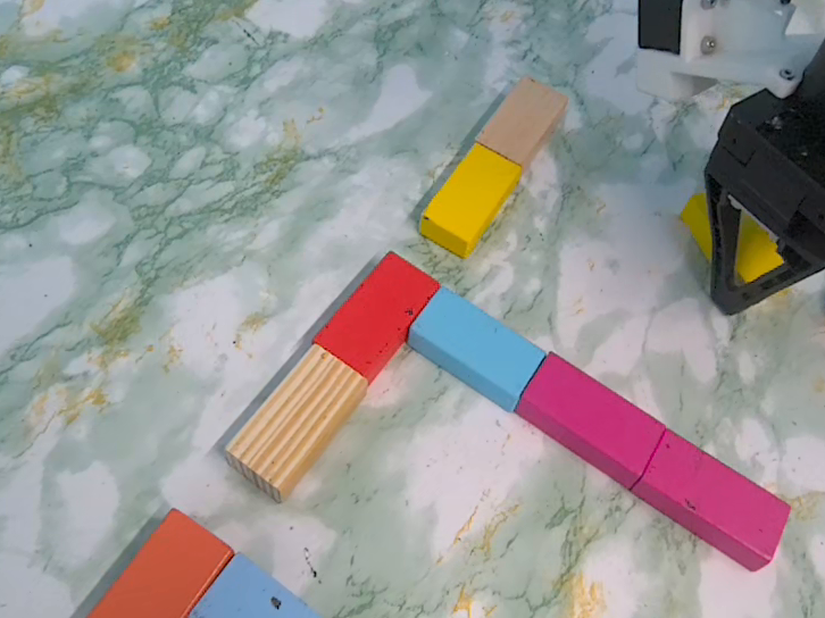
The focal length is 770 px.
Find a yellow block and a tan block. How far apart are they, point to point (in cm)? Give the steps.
Yellow block: at (464, 209), depth ~ 38.2 cm
Tan block: at (290, 431), depth ~ 31.6 cm
Offset in the image plane ~ 12.6 cm
Depth offset = 38.2 - 31.6 = 6.6 cm
Distance = sqrt(offset in the image plane**2 + depth offset**2) = sqrt(12.6**2 + 6.6**2) = 14.2 cm
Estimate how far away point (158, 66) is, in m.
0.423
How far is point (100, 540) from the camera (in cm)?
30.2
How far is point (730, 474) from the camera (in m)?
0.329
